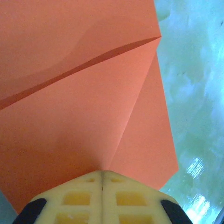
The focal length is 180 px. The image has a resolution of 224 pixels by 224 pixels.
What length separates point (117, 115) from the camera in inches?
3.70

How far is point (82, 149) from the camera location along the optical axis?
84 millimetres

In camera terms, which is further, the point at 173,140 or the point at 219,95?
the point at 219,95

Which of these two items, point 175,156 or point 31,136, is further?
point 175,156

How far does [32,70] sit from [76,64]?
0.02m

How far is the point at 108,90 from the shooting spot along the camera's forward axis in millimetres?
88

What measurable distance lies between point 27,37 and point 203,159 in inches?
6.61

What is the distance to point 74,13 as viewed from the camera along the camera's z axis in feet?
0.24

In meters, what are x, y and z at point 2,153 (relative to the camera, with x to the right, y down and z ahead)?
(-0.039, 0.015, 0.063)

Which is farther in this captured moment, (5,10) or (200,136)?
(200,136)

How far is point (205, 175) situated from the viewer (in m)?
0.18

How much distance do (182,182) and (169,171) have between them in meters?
0.03

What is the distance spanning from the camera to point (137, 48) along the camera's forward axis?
0.315 feet

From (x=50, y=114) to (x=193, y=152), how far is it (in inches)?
5.00

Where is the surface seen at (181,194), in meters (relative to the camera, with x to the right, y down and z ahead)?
(0.057, 0.068, 0.153)

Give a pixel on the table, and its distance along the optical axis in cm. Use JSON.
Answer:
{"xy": [212, 93], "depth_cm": 15.9}

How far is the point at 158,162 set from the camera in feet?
0.41

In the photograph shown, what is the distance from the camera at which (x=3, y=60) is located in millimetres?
60
